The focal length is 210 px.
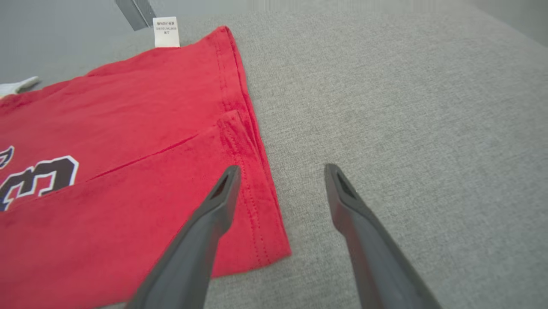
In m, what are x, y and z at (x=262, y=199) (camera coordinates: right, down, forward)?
(-0.006, 0.028, 0.132)

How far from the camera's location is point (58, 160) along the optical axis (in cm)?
16.5

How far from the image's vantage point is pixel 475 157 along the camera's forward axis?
0.13 m

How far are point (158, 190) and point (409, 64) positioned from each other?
0.744ft

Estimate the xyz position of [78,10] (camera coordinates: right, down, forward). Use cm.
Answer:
(-49.2, -36.3, 50.4)

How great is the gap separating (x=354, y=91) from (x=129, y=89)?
0.691ft

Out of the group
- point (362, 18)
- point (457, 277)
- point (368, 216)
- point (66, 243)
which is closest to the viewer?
point (368, 216)

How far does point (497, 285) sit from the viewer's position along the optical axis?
10.3 centimetres

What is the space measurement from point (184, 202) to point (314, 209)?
8.3 centimetres

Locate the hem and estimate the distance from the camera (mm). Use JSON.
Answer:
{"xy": [240, 128], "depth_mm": 153}

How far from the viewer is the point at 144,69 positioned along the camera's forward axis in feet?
0.72

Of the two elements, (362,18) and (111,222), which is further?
(362,18)

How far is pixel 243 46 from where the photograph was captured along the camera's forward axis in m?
0.23

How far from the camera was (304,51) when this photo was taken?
208mm

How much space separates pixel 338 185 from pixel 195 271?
0.06 meters

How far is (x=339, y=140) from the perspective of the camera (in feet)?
0.49

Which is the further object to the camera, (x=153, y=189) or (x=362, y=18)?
(x=362, y=18)

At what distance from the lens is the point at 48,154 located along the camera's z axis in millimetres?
170
